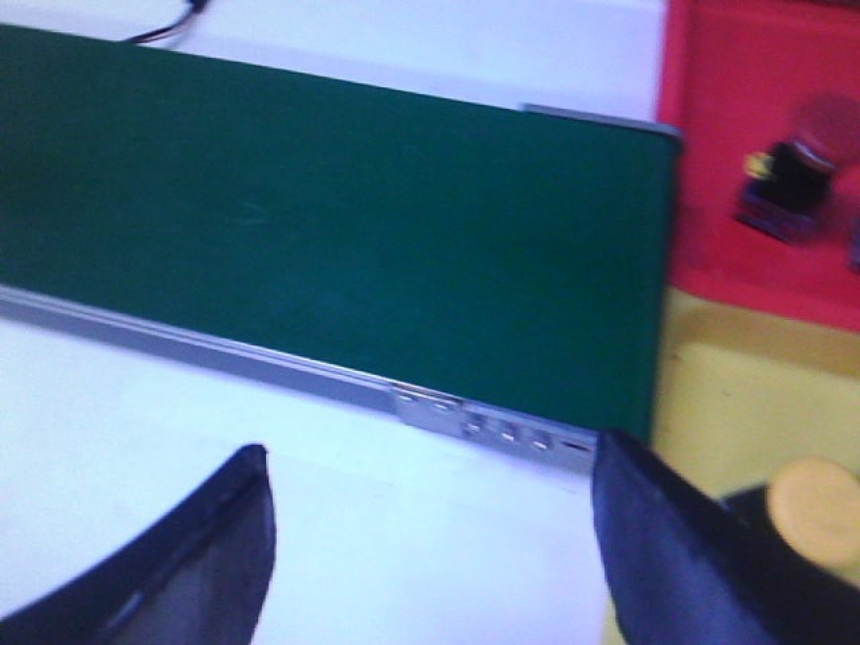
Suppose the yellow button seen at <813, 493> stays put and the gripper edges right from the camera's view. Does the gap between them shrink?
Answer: yes
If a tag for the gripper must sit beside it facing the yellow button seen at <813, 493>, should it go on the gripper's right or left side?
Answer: right
